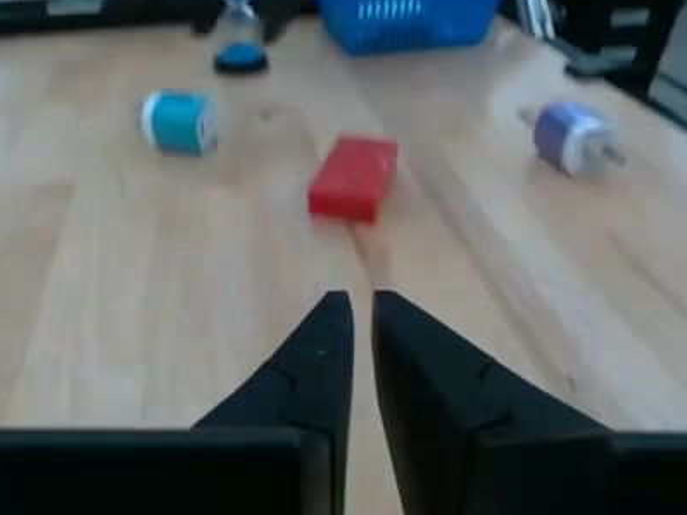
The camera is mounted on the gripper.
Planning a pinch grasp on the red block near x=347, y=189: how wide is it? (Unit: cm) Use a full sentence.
The real width of the red block near x=347, y=189 is roughly 3.7 cm.

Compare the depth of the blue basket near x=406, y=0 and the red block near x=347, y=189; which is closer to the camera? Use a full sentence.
In the comparison between the blue basket near x=406, y=0 and the red block near x=347, y=189, the closer to the camera is the red block.

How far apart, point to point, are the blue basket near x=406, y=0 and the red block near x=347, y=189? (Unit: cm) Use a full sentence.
The Euclidean distance from the blue basket near x=406, y=0 to the red block near x=347, y=189 measures 24.2 cm.

